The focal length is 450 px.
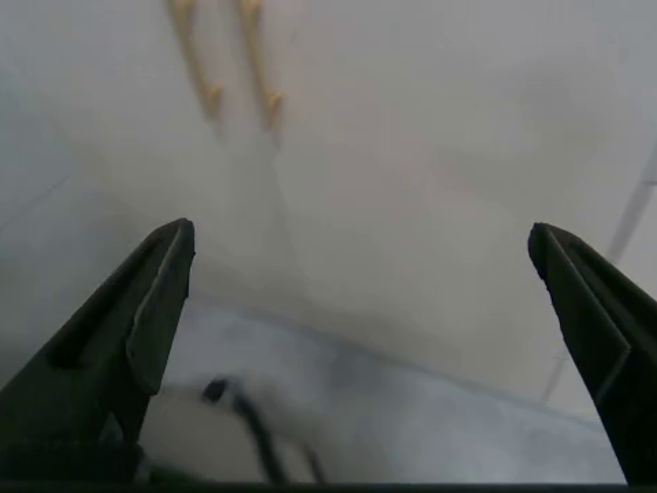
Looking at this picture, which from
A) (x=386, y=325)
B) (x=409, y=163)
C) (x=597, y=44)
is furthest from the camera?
(x=386, y=325)

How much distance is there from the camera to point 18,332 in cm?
75.5

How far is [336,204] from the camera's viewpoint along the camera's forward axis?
1.677 feet

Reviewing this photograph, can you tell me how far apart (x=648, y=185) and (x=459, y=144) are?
14.9 centimetres

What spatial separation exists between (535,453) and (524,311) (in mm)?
337

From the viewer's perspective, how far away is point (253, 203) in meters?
0.57

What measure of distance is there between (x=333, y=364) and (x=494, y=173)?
580 mm

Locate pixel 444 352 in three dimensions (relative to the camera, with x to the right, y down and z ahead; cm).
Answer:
(17.2, 15.8, 66.3)

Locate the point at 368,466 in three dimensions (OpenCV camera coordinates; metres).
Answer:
(0.068, 0.369, 0.748)

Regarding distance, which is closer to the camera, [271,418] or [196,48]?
[196,48]

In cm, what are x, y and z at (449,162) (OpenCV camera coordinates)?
(11.0, -7.7, 40.4)

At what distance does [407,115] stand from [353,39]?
7.8 cm

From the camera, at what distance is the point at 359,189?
480 mm

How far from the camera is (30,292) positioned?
753 millimetres

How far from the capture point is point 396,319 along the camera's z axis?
64.7cm

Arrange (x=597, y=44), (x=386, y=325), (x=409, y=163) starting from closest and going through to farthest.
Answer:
1. (x=597, y=44)
2. (x=409, y=163)
3. (x=386, y=325)

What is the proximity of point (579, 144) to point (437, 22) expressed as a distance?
0.14 meters

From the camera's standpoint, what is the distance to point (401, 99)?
14.93 inches

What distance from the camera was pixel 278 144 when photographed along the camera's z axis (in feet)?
1.58

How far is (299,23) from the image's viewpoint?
14.48 inches

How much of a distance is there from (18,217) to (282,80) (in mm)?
539

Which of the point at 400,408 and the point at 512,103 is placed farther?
the point at 400,408
